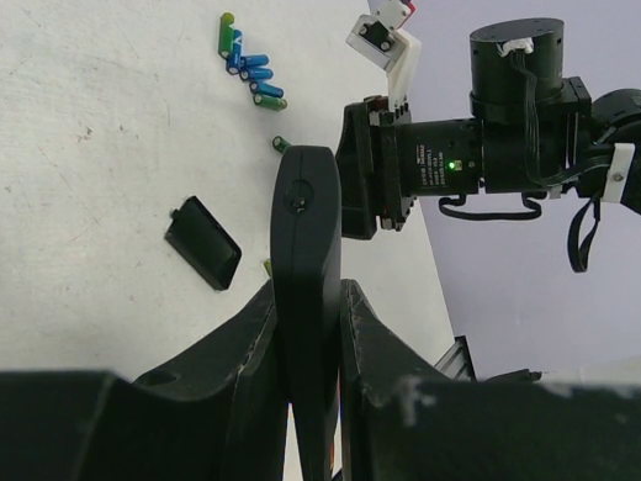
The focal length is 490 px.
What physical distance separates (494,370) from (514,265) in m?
0.18

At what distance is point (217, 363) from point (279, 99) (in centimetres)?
39.6

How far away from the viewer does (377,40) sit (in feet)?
1.09

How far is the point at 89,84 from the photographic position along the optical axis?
272 mm

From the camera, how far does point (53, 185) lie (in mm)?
239

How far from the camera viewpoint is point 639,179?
11.58 inches

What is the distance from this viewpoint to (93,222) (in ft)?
0.83

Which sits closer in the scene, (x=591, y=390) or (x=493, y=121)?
(x=591, y=390)

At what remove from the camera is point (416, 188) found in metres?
0.35

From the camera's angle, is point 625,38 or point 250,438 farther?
point 625,38

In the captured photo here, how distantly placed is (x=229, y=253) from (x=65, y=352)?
13.3cm

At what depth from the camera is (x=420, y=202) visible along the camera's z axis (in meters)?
0.85

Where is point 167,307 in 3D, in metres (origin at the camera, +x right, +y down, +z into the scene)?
(-0.089, 0.039, 0.284)

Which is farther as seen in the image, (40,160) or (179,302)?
(179,302)

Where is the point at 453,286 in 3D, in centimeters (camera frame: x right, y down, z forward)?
(22.8, 8.0, 83.1)

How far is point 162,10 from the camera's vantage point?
343 millimetres

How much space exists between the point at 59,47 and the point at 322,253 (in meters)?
0.25

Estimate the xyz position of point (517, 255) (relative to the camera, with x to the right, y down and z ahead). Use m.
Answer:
(0.321, 0.025, 0.781)

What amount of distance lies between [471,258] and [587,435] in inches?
32.23

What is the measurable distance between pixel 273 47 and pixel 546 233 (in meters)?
0.52

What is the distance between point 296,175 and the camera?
0.10m

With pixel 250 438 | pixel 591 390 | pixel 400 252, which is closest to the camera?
pixel 591 390

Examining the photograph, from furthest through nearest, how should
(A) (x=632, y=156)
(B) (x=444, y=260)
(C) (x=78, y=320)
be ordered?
1. (B) (x=444, y=260)
2. (A) (x=632, y=156)
3. (C) (x=78, y=320)
